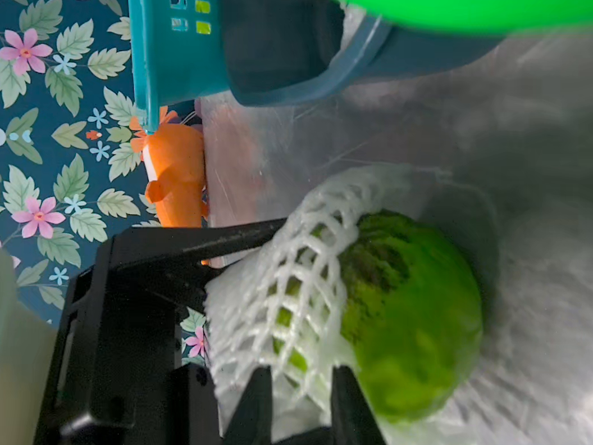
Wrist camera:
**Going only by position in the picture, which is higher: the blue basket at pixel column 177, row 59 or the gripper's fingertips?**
The blue basket at pixel column 177, row 59

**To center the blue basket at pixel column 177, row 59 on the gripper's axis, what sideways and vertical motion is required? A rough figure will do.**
Left 6 centimetres; up 5 centimetres

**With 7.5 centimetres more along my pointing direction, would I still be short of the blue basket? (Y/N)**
Y

